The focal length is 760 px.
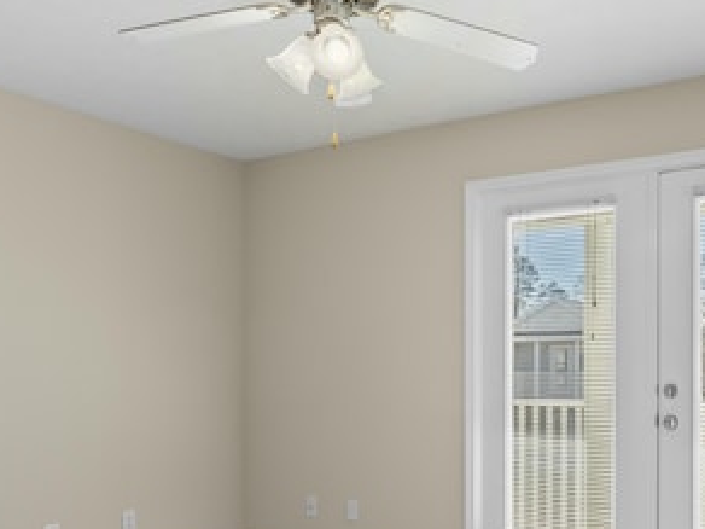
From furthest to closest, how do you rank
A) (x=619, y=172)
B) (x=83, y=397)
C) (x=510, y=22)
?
(x=83, y=397)
(x=619, y=172)
(x=510, y=22)

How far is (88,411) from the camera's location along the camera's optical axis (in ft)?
14.0

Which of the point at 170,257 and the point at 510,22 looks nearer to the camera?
the point at 510,22

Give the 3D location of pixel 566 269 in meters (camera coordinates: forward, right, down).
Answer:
(3.68, 1.07, 0.02)

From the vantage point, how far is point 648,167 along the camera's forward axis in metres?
3.42

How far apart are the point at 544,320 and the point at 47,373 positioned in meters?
2.50

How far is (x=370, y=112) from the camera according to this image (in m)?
4.08

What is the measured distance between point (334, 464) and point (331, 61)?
9.32 ft

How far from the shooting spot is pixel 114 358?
173 inches

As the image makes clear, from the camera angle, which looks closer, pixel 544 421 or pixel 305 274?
pixel 544 421

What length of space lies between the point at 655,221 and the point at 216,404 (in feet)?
9.52

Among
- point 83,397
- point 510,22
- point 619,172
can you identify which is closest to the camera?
point 510,22

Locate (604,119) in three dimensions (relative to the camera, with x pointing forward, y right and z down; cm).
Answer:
(360, 123, -71)

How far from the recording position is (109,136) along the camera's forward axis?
4488 millimetres

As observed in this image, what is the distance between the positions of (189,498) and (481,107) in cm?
282

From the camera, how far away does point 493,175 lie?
3972 millimetres

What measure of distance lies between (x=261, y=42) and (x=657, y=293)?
6.64 ft

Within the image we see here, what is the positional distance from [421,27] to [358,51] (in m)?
0.24

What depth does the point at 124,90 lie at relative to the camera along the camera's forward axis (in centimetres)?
397

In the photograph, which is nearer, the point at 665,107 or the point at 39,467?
the point at 665,107

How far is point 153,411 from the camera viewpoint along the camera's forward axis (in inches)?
179

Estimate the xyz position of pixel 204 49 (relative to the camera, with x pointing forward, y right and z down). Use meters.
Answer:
(3.41, -0.57, -0.87)

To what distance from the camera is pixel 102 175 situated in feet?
14.6
